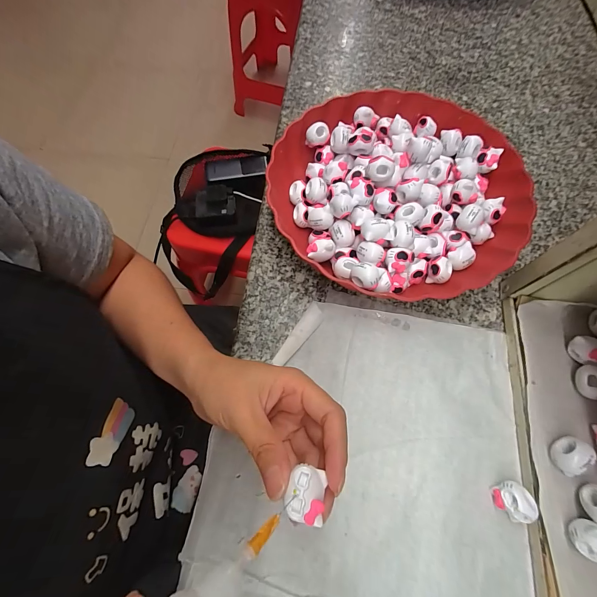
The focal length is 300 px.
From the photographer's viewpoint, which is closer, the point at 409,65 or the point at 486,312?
the point at 486,312

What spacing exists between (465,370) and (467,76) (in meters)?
0.409

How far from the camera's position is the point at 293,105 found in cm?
39.6

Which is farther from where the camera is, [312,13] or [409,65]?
[312,13]

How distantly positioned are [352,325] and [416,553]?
0.170m

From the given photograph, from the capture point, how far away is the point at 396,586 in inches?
8.07

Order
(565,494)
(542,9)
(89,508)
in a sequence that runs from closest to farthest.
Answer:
(89,508) → (565,494) → (542,9)

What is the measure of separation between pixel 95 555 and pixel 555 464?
1.026 feet

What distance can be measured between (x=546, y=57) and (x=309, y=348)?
0.541m

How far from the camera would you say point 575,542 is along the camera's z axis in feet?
0.635

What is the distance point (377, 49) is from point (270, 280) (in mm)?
402

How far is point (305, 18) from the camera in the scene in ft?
1.553

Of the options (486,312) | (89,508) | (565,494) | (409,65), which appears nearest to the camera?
(89,508)

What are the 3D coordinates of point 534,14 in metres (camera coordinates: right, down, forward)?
(0.367, -0.441, 0.461)

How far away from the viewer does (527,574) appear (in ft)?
0.678

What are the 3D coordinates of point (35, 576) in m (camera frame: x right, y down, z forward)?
(-0.138, 0.146, 0.158)

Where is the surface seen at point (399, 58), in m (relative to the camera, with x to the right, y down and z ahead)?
(0.147, -0.349, 0.433)

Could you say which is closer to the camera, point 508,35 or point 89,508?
point 89,508

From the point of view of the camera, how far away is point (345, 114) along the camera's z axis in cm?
32.8

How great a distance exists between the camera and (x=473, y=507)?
220mm

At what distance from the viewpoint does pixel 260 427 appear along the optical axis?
174mm

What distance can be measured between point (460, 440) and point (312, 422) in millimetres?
132

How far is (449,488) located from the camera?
22.5 cm
